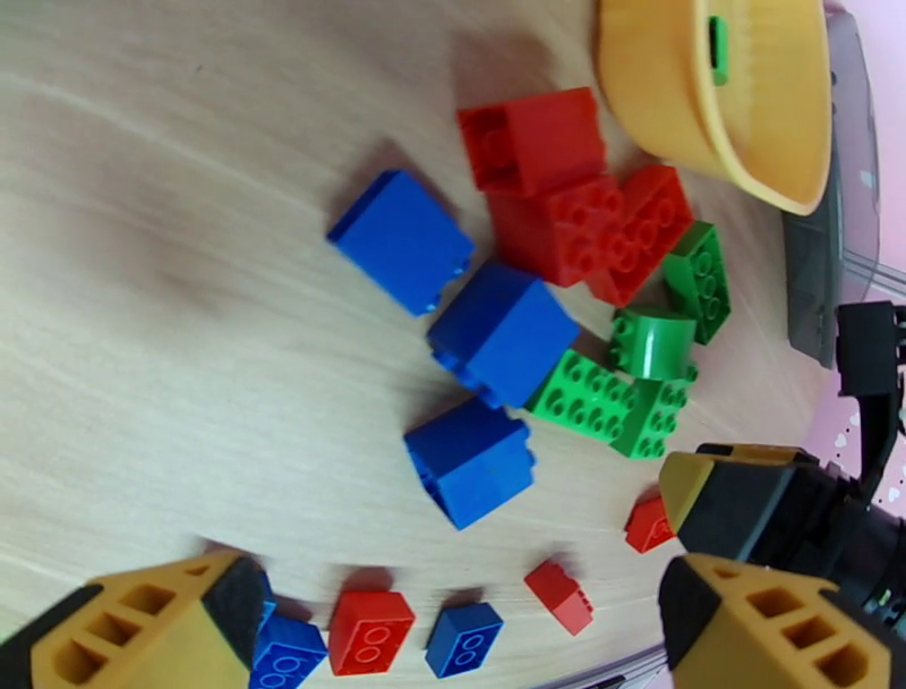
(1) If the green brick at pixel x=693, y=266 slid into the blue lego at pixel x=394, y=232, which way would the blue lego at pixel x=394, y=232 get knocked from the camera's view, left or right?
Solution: left
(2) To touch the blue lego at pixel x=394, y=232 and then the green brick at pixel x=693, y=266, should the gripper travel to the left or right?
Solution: right
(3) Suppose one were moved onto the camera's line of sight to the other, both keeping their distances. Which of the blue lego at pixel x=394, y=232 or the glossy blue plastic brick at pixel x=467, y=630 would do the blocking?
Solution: the blue lego
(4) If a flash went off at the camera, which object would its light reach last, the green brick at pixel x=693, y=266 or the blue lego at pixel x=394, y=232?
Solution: the green brick
